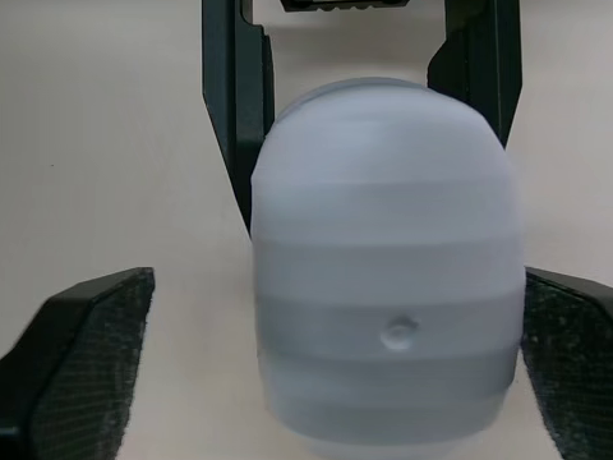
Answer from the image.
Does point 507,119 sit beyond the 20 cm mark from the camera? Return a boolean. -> False
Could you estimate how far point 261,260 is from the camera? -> About 9.1 cm.
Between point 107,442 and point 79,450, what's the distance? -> About 1.2 cm.
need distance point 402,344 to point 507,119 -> About 6.2 cm.
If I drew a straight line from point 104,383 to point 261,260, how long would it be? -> About 3.4 cm.
